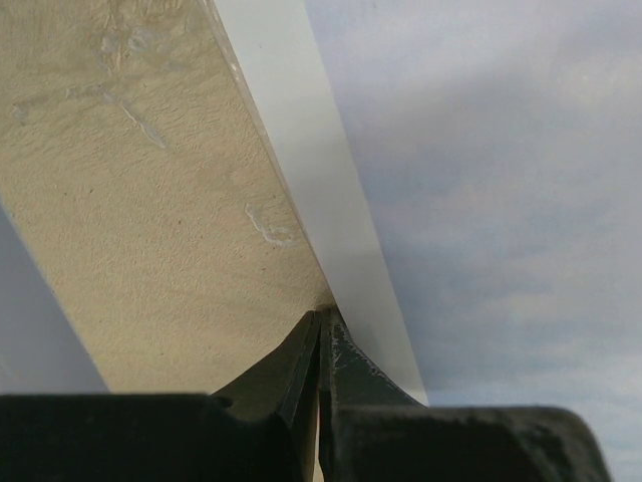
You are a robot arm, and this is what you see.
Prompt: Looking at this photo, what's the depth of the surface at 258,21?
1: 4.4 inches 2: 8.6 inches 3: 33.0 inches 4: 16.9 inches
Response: 1

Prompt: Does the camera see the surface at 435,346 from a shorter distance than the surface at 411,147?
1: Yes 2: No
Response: 2

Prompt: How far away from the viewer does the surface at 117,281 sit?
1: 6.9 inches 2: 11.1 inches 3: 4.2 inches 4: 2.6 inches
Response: 1

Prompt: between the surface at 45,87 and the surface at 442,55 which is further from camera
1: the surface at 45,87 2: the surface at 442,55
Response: 1

